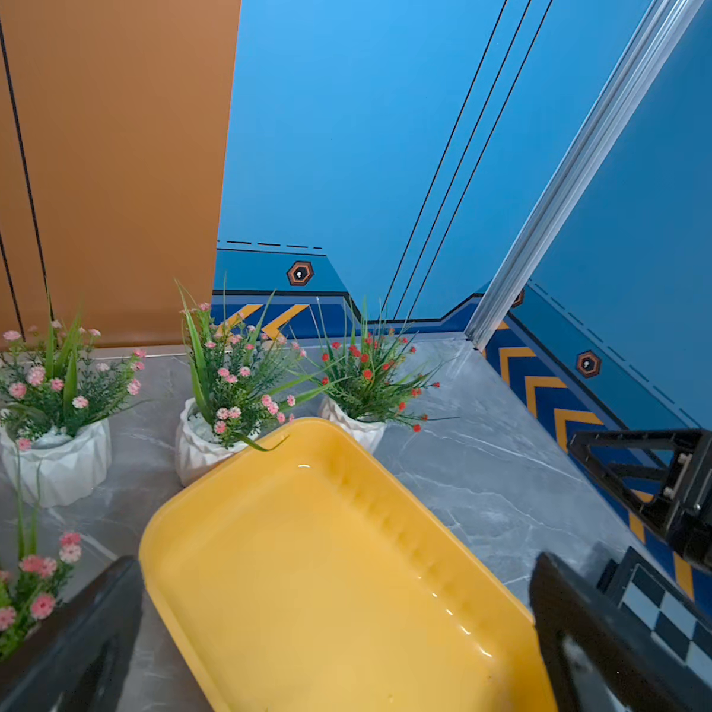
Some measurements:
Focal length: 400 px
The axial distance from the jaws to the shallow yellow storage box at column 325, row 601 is 19.0cm.
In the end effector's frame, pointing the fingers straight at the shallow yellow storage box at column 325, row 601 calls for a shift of 1.4cm left and 30.8cm down.
